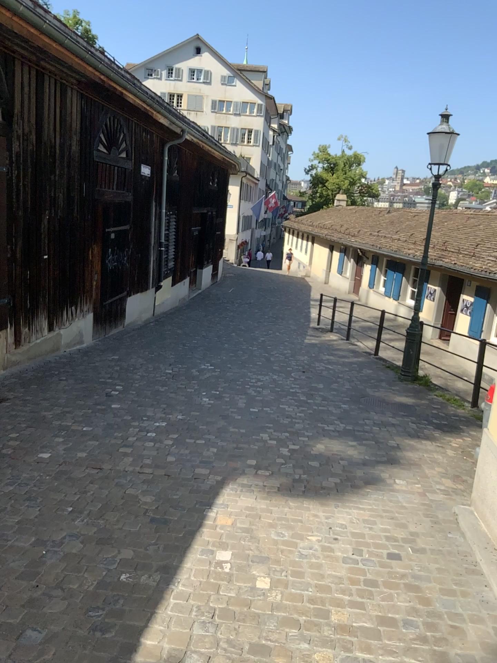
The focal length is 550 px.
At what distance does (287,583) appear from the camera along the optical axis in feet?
9.11

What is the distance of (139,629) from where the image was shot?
2.37 meters

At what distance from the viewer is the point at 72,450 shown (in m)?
4.48

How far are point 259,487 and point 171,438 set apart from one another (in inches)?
49.2

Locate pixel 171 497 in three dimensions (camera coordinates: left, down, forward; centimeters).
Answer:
(53, 113, 373)

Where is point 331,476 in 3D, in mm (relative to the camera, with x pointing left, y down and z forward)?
(-642, 1154, 4352)

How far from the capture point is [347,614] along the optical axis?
100 inches

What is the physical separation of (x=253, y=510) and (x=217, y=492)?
1.21ft

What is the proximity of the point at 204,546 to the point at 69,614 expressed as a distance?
85 centimetres

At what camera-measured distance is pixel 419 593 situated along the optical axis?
9.06ft

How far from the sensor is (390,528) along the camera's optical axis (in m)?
3.48

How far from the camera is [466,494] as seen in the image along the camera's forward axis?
167 inches

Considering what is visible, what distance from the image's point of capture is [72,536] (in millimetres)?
3119

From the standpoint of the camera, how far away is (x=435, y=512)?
150 inches

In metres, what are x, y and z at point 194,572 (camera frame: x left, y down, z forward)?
(0.28, 1.24, 2.83)
